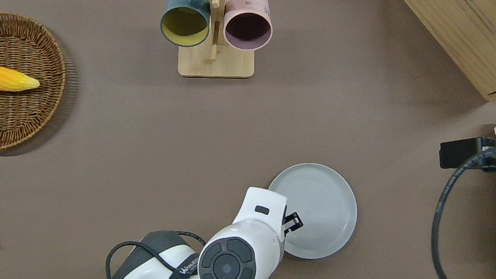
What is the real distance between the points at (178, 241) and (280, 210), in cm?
15.7
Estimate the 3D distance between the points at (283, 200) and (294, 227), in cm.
12.6
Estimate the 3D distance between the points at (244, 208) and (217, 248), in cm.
14.9
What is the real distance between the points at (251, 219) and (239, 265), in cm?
13.6
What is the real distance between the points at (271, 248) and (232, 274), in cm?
8.2
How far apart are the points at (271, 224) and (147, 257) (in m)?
0.186
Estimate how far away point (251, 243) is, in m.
0.515
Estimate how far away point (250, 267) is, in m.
0.496
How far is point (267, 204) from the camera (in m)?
0.643
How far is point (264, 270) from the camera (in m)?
0.513
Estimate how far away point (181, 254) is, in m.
0.572
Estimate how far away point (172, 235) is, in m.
0.595
